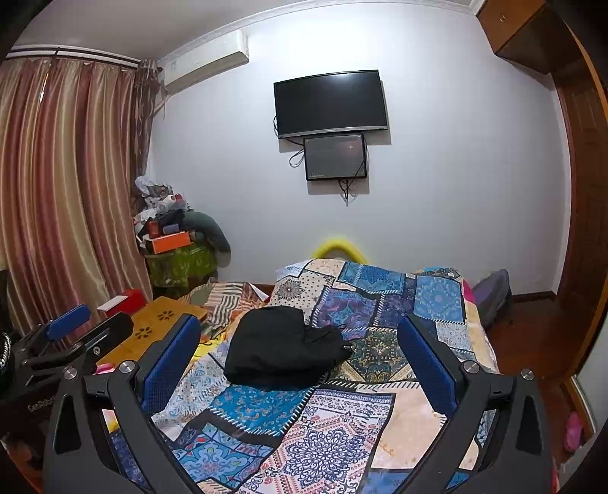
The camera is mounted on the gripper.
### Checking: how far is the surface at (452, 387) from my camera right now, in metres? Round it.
0.06

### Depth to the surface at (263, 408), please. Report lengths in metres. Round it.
0.44

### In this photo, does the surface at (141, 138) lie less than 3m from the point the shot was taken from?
Yep.

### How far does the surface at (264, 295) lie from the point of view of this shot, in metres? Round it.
1.16

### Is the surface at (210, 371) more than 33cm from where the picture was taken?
Yep.

